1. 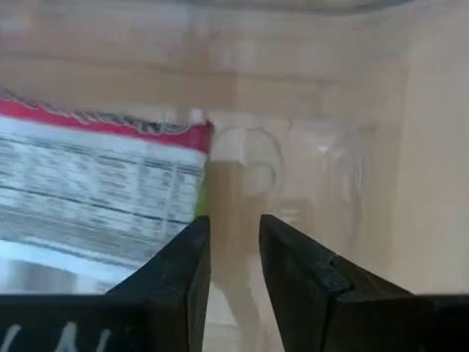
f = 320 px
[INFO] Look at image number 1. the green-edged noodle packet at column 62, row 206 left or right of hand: left
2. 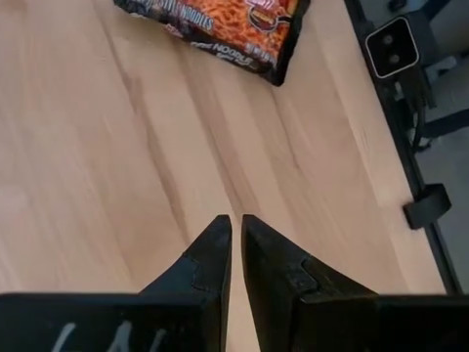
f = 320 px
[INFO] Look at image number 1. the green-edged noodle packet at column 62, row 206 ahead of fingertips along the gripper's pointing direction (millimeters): 33
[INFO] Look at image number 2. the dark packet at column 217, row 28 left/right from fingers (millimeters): left 5
